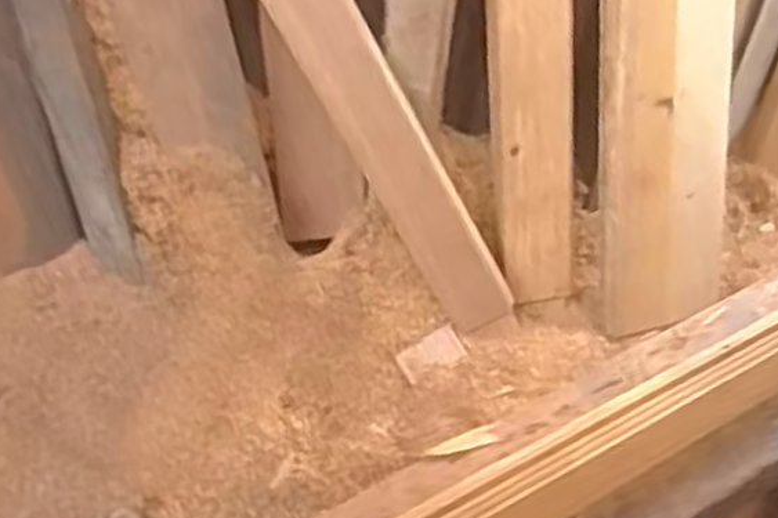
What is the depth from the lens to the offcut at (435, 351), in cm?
123.5
